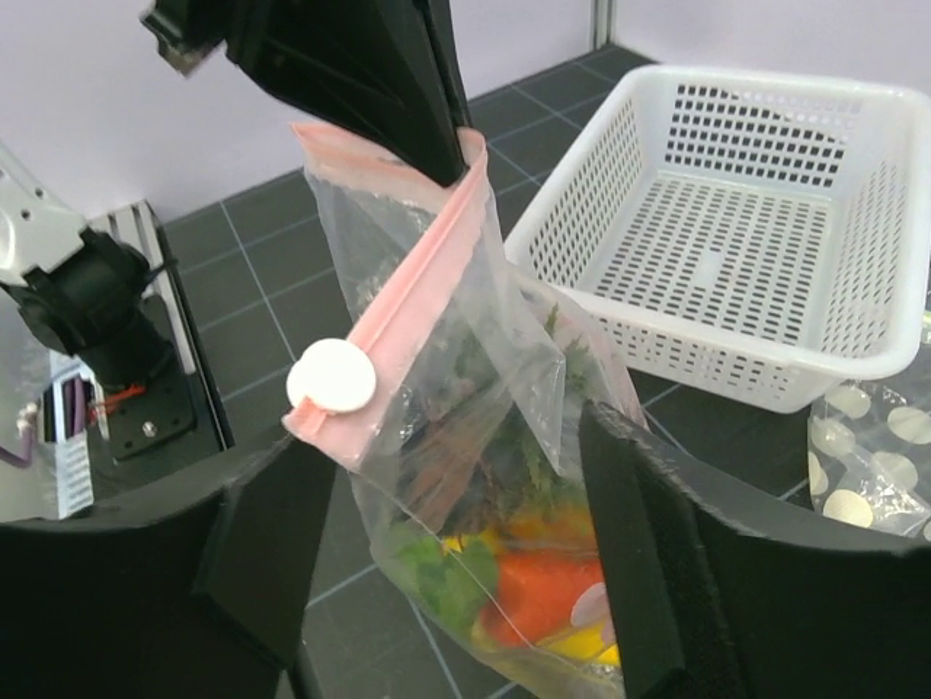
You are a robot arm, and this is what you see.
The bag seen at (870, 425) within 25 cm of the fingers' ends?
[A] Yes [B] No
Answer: B
